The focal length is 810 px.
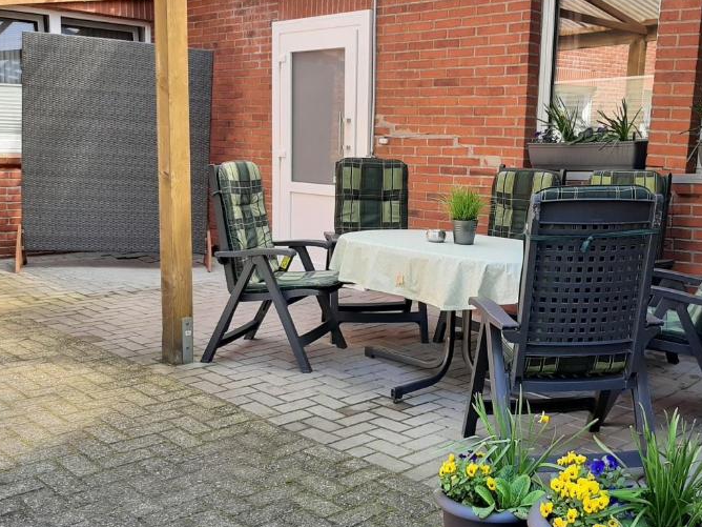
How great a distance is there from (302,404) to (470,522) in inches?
69.6

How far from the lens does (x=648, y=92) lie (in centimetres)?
508

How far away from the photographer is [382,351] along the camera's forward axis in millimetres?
4589

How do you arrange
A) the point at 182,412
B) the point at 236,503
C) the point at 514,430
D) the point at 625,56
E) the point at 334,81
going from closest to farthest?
1. the point at 514,430
2. the point at 236,503
3. the point at 182,412
4. the point at 625,56
5. the point at 334,81

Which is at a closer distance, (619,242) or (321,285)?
(619,242)

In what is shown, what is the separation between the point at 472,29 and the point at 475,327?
2.19m

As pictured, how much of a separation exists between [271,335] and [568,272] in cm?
290

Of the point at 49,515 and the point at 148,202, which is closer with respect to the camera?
the point at 49,515

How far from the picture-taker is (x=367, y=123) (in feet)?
22.2

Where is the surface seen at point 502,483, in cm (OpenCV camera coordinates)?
(41, 59, 217)

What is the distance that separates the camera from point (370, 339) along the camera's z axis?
5.15 metres

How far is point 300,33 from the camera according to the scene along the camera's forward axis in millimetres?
7360

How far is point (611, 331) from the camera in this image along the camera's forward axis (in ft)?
8.87

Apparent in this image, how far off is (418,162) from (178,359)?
2756 mm

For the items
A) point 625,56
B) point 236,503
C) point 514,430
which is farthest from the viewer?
point 625,56

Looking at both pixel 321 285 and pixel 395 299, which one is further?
pixel 395 299

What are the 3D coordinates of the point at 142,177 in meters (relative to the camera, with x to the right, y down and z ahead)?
(-1.91, -0.79, 7.64)

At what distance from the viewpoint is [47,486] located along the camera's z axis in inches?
117

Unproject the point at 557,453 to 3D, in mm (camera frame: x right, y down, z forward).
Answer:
(818, 754, 3161)

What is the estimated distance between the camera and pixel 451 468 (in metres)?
2.22

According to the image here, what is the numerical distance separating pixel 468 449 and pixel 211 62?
602 cm

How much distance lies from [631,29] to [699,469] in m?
3.97

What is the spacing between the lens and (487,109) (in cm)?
583
